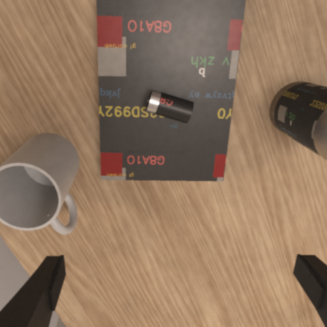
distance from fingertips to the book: 29.4 centimeters
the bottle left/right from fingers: right by 15.2 centimeters
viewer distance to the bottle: 29.1 centimeters
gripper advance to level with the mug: 27.4 centimeters
